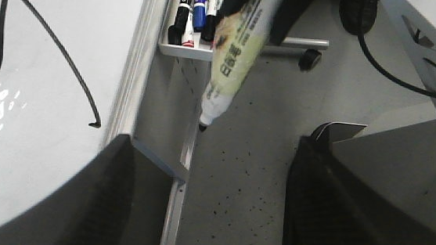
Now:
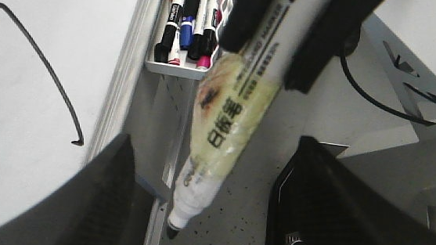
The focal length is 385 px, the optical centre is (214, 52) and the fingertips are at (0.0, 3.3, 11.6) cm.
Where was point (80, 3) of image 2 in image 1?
out of view
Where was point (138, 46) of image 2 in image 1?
[151, 28]
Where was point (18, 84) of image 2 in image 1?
[33, 68]
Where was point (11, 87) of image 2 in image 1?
[26, 70]
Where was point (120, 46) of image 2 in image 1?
[133, 27]
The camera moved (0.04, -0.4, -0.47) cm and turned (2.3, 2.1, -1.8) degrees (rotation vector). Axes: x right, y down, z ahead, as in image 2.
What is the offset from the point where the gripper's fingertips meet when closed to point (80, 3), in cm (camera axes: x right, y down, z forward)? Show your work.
Match in image 1: out of view, so can't triangulate
Depth: about 28.4 cm
Right of the camera = (x - centre x) * depth / focal length = (80 - 214) * 28.4 / 385 = -9.9 cm
Down from the camera = (y - centre y) * depth / focal length = (3 - 52) * 28.4 / 385 = -3.6 cm
From the fingertips = (right, down, depth) - fingertips = (-9.9, -3.6, 28.4) - (0.0, 3.3, 11.6) = (-9.9, -6.9, 16.8) cm
Between the fingers? no
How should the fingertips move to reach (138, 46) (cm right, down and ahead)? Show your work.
Match in image 1: (151, 28)
Lens distortion: small
Corrected for the turn = (151, 28) rotated by (-2.3, -2.1, 1.8) degrees = (137, 41)
Disparity in y = 41 - 46 = -5 px, too small to triangulate
Depth: about 30.3 cm
Right of the camera = (x - centre x) * depth / focal length = (138 - 214) * 30.3 / 385 = -6.0 cm
Down from the camera = (y - centre y) * depth / focal length = (46 - 52) * 30.3 / 385 = -0.5 cm
From the fingertips = (right, down, depth) - fingertips = (-6.0, -0.5, 30.3) - (0.0, 3.3, 11.6) = (-6.0, -3.8, 18.7) cm
Between the fingers? no
